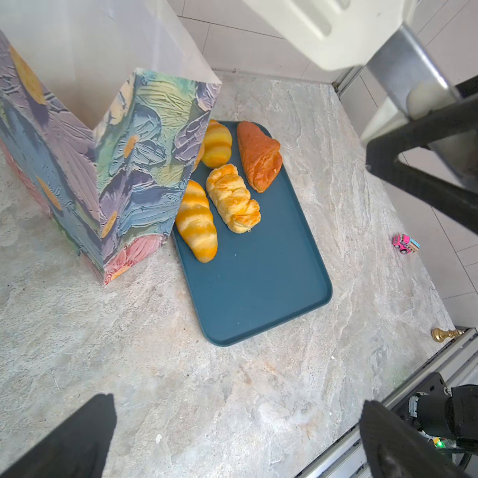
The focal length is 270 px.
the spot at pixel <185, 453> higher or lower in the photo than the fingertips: lower
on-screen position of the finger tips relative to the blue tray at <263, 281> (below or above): below
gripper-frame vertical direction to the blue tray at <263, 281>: down
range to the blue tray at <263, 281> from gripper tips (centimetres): 37
